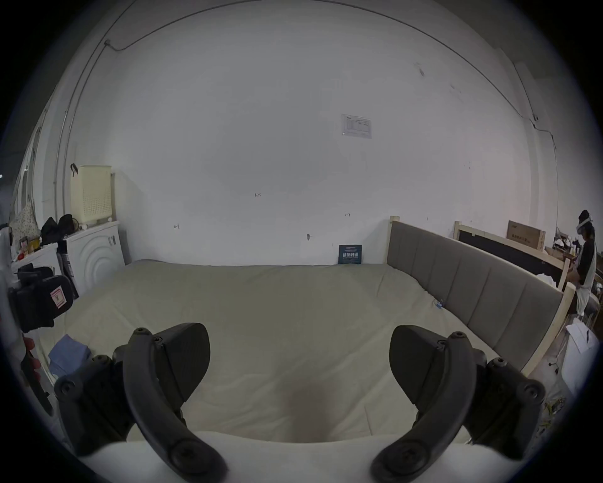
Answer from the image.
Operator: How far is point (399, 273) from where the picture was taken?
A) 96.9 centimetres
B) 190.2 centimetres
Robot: A)
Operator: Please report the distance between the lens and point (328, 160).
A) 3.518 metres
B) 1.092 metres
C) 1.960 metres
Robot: B)
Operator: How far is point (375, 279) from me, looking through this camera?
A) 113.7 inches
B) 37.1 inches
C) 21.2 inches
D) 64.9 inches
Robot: B)
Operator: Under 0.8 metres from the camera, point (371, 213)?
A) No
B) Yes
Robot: A)
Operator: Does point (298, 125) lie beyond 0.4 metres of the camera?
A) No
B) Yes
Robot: B)
